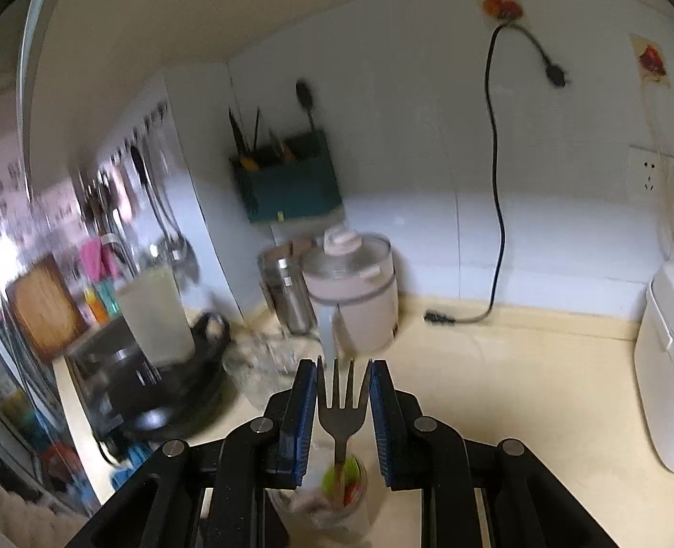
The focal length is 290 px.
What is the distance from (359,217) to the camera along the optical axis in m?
0.585

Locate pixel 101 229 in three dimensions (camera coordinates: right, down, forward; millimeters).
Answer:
(-917, -192, 875)

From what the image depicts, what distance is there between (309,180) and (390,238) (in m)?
0.191

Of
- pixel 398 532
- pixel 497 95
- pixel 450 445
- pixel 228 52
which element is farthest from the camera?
pixel 228 52

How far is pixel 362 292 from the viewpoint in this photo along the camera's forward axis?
0.468 metres

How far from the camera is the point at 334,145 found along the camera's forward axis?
531mm

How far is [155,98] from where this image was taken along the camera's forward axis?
451 millimetres

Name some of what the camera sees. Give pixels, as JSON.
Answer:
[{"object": "black cable", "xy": [497, 198]}, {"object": "dark metal fork", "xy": [342, 411]}]

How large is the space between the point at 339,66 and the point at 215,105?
10.93 inches

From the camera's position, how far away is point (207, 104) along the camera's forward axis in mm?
511

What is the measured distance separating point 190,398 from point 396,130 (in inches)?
22.12

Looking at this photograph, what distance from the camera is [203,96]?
49.8 centimetres

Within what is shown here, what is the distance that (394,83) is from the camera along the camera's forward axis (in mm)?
417

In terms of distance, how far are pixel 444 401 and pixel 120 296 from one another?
55.9cm

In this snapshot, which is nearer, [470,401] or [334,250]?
[470,401]

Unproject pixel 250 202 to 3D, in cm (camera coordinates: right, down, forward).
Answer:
(-18.5, -15.5, 60.6)

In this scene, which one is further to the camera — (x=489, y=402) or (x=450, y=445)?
(x=489, y=402)

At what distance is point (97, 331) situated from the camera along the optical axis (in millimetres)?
915
